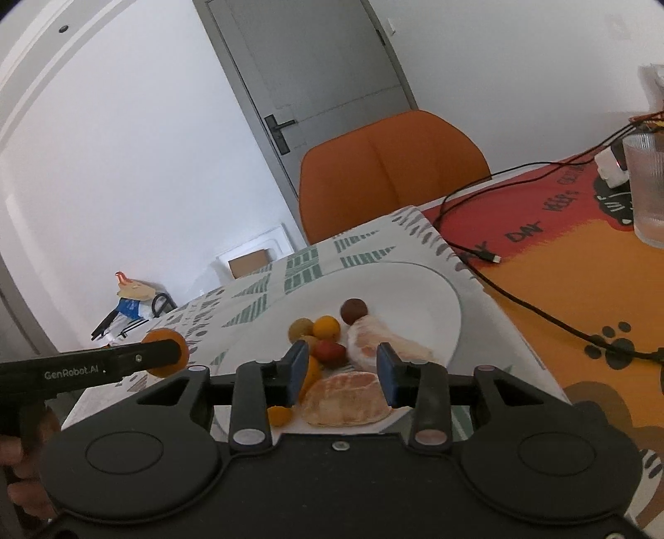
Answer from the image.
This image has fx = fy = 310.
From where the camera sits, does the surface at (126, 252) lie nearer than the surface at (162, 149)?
No.
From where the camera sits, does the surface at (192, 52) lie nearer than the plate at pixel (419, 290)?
No.
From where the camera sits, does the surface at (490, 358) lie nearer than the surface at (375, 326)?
Yes.
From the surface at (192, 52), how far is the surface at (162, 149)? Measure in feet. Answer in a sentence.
It comes to 2.0 ft.
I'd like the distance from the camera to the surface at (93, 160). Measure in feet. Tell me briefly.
Depth: 4.7 ft.
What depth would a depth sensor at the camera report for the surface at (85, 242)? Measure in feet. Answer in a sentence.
Its depth is about 5.4 ft.
